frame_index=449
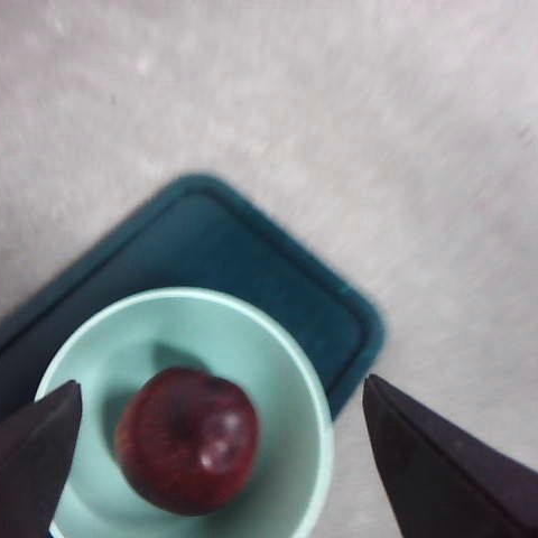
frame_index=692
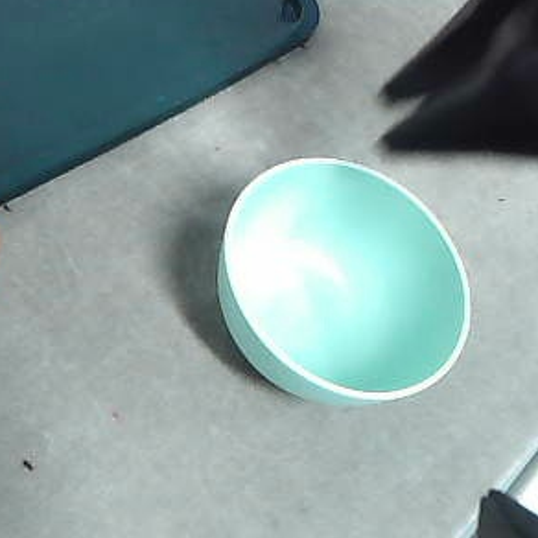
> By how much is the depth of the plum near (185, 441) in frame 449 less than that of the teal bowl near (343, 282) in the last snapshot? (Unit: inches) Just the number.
9.3
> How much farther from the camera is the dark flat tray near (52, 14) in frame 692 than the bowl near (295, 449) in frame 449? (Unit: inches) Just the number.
8.3
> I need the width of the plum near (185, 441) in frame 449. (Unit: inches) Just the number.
2.3
